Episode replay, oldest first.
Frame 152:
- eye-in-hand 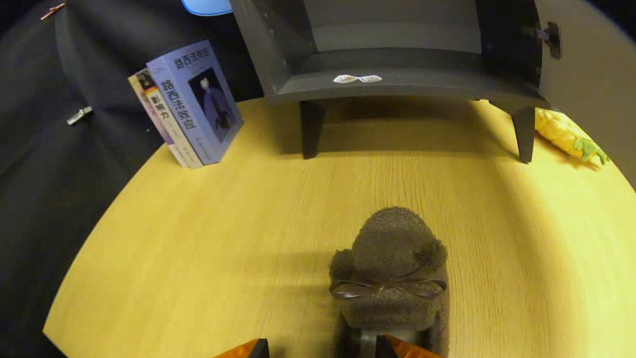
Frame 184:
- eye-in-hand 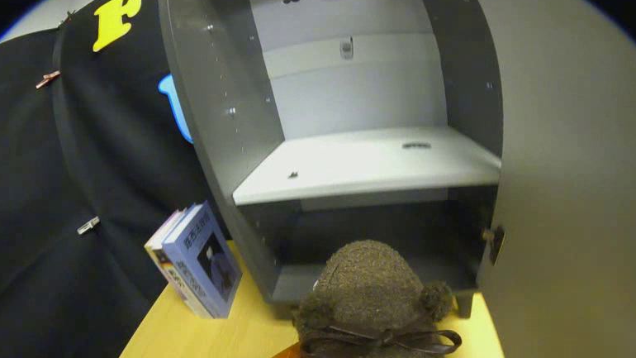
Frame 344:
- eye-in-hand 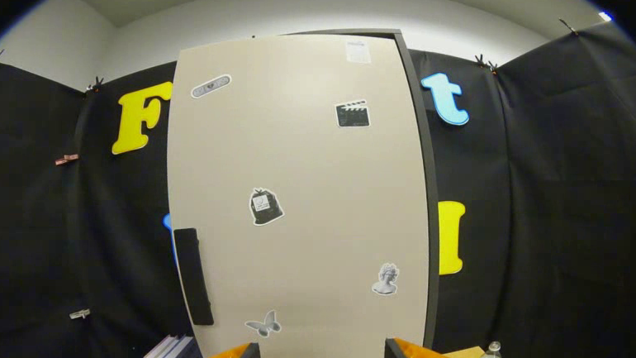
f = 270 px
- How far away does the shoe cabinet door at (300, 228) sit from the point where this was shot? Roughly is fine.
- 35 cm.
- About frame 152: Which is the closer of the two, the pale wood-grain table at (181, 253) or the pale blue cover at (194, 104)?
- The pale wood-grain table.
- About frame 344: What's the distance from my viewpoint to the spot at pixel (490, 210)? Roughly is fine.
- 84 cm.
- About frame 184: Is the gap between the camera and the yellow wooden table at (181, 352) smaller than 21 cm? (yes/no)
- No.
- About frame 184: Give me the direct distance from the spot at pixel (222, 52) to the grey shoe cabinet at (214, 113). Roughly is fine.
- 13 cm.
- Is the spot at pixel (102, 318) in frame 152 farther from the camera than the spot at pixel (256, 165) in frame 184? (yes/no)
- No.
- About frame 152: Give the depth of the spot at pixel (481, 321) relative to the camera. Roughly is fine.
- 17 cm.
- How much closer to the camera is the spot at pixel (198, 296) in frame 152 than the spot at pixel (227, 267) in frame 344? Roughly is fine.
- 9 cm.
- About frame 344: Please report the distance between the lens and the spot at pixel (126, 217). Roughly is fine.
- 75 cm.
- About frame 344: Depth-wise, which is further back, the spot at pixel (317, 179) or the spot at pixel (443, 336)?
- The spot at pixel (443, 336).
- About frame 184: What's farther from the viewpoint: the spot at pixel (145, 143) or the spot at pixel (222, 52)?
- The spot at pixel (145, 143).
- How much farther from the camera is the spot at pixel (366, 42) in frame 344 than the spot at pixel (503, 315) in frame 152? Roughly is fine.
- 25 cm.
